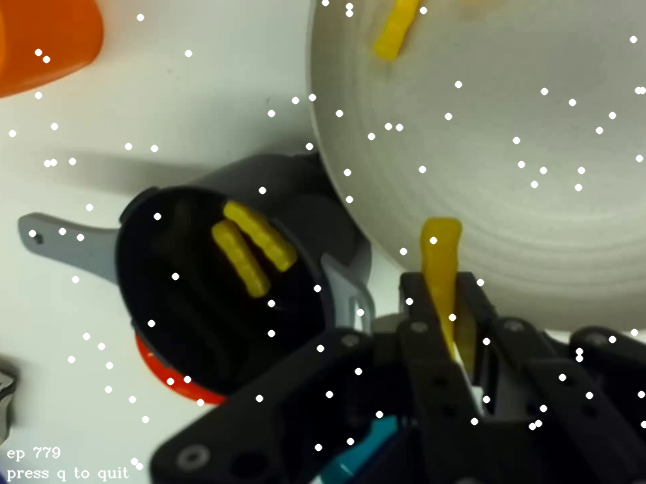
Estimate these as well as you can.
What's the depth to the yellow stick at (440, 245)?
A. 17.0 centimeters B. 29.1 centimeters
A
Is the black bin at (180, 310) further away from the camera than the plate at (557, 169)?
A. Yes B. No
A
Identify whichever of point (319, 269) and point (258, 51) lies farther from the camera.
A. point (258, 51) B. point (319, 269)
A
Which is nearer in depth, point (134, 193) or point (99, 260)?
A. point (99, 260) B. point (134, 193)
A
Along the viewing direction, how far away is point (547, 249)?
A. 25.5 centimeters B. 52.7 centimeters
A
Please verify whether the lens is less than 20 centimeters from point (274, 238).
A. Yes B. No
B
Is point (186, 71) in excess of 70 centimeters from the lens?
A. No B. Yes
A
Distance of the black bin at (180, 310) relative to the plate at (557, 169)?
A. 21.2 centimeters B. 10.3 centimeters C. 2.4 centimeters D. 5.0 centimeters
A
